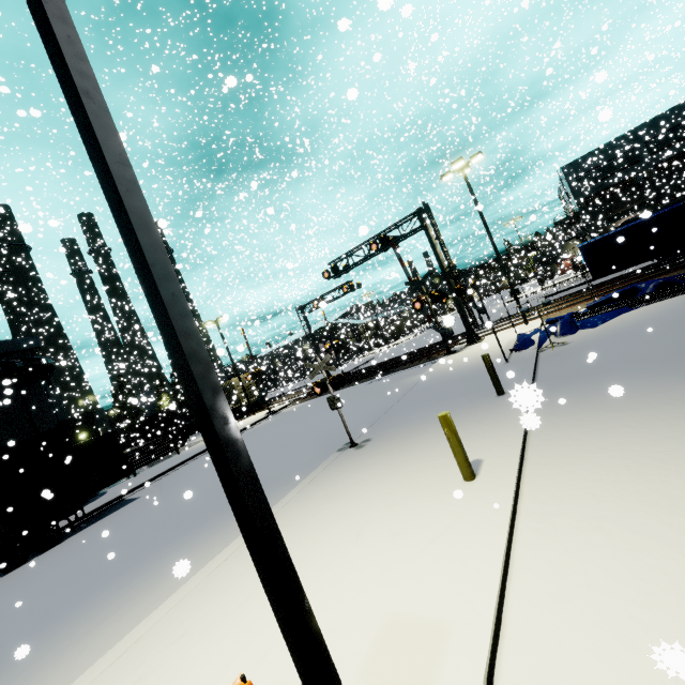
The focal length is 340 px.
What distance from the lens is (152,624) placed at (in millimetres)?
5207

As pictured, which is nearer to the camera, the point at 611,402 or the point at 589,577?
the point at 589,577

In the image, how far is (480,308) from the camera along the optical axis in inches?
1152

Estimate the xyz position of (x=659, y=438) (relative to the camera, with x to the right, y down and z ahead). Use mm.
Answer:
(4597, 1388, 4961)

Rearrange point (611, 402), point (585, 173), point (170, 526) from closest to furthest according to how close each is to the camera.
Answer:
point (611, 402)
point (170, 526)
point (585, 173)

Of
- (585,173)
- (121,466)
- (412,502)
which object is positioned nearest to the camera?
(412,502)

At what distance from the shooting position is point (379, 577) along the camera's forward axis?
4.24m

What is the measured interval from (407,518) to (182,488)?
1334cm

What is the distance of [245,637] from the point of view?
13.7ft

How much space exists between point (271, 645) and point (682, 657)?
3.85 metres

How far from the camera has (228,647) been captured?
412 cm

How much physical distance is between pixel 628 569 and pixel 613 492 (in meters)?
1.28

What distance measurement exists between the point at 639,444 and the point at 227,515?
9.35 metres

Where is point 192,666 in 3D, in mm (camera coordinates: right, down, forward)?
(-1777, 3826, 4047)

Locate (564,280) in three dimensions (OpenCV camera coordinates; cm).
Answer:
(2796, -775, 4312)

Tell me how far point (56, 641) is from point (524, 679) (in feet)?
27.6

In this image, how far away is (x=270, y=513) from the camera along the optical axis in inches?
94.9

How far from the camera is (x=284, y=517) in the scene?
7.12 metres

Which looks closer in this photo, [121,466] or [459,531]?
[459,531]

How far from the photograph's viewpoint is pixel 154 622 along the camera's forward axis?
5.23m

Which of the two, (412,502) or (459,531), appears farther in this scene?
(412,502)

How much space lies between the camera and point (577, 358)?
1025 centimetres

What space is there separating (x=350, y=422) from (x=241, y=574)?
920 cm
